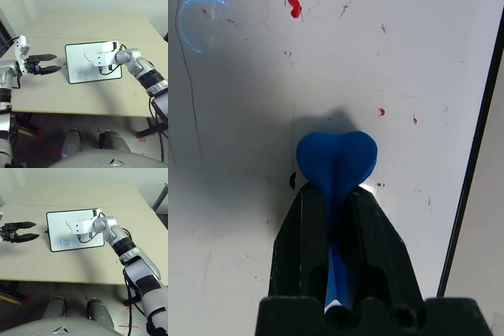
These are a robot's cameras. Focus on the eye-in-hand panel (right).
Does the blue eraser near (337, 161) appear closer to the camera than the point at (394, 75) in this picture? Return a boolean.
True
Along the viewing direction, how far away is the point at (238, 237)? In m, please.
About 0.136 m.
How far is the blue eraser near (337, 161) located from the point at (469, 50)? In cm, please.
About 8.9 cm.
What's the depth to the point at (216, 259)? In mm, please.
About 135 mm.
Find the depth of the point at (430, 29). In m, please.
About 0.136 m.
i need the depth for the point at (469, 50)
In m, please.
About 0.146 m.
